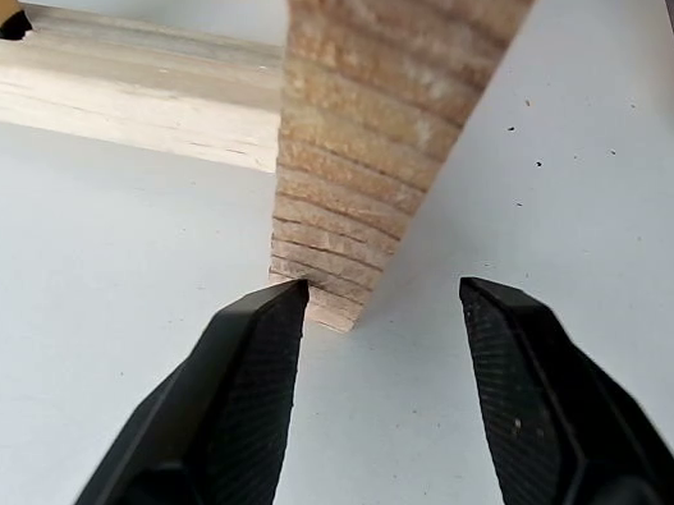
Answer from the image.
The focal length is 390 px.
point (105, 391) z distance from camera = 4.0 in
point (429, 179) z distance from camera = 2.6 in
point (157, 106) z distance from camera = 5.1 in
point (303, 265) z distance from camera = 3.7 in
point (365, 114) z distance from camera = 2.4 in
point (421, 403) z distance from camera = 4.1 in
